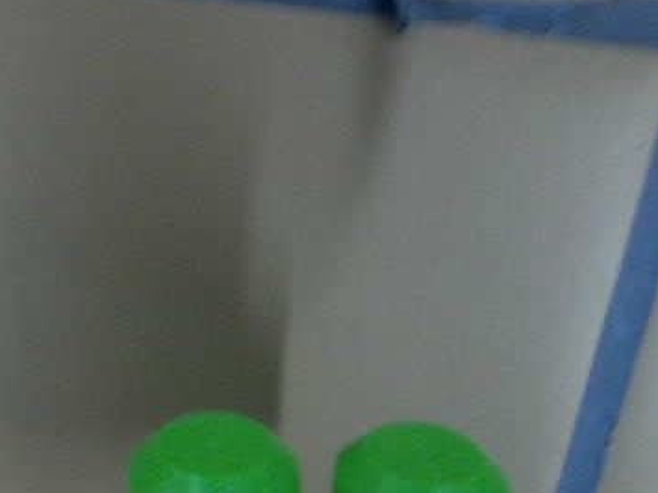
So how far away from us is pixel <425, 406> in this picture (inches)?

7.9 inches

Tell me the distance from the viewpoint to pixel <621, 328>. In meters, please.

0.201 meters

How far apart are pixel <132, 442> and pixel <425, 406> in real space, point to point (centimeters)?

6.8 centimeters

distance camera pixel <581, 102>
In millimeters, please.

183 millimeters

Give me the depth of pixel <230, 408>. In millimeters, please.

195 millimeters

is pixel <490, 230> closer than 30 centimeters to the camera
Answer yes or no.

yes

